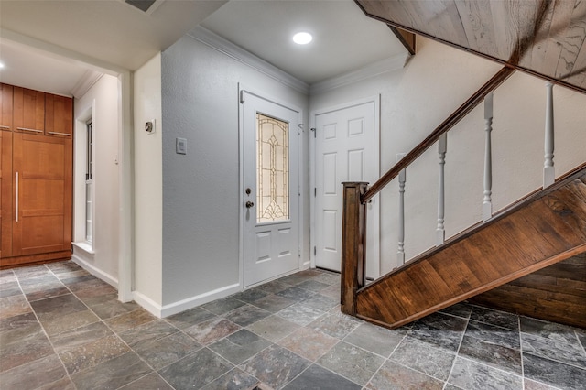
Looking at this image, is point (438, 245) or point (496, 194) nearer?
point (438, 245)

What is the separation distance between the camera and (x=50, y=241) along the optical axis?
395cm

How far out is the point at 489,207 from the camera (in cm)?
154

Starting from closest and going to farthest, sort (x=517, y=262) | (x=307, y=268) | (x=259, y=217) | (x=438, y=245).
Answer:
(x=517, y=262) < (x=438, y=245) < (x=259, y=217) < (x=307, y=268)

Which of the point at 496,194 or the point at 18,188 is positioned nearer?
the point at 496,194

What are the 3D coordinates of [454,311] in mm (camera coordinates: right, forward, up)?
(1358, 2277, -981)

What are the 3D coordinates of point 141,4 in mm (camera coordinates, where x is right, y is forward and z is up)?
(-872, 1560, 1099)

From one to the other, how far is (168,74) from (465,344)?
291 cm

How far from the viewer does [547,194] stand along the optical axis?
1364 millimetres

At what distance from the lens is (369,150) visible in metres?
3.05

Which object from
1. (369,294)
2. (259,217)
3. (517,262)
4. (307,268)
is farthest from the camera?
(307,268)

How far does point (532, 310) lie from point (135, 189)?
348 centimetres

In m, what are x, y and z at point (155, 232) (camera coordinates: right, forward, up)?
(-1.13, 2.22, -0.30)

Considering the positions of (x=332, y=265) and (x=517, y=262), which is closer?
(x=517, y=262)

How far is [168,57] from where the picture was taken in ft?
7.14

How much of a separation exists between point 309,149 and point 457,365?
8.68 feet

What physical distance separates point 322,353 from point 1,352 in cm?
201

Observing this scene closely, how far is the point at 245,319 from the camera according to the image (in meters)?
2.11

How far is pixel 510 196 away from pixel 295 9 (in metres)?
2.28

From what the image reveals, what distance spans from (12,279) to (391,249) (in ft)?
14.3

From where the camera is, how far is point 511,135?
87.9 inches

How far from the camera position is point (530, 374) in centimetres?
146

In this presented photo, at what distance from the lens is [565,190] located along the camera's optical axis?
1.33m
